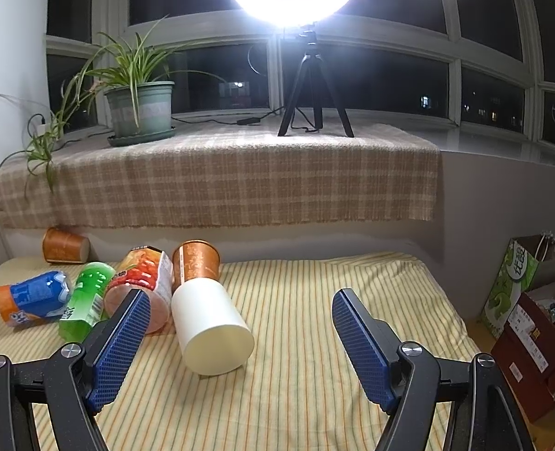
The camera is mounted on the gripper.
Input: Say whether the striped yellow cloth located at (293, 417) is located less than 0.1 meters from the camera that shot this.
Output: no
Input: which of the white paper cup located at (211, 327) and the green cup located at (87, 300) does the camera see from farther away
Output: the green cup
Input: Looking at this photo, what's the depth of the blue-and-orange cup located at (33, 297)?
Output: about 0.269 meters
Input: How far into the scene is the orange patterned cup located at (195, 263), counting from the camera?
Output: about 0.355 meters
Input: I want to know how far the red-and-orange cup located at (143, 279) is from the camera.
Output: about 0.286 meters
Input: whats closer to the camera the spot at (350, 397) or the spot at (292, 6)
Output: the spot at (350, 397)
